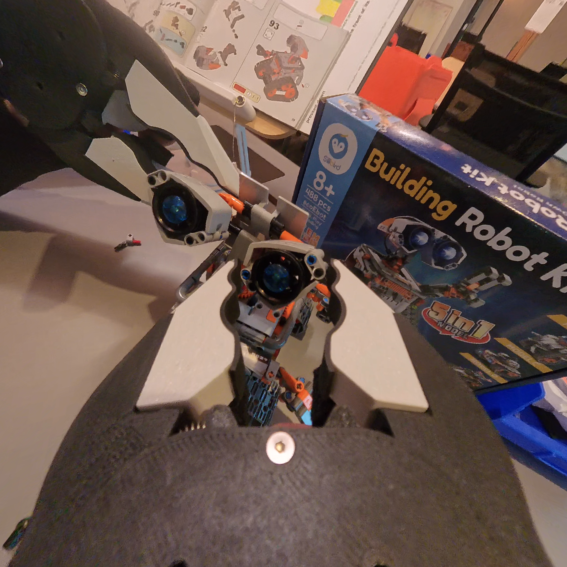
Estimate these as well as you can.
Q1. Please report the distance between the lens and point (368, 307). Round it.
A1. About 9 cm

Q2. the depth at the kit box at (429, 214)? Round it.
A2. About 21 cm

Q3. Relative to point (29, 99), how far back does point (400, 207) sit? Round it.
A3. About 9 cm

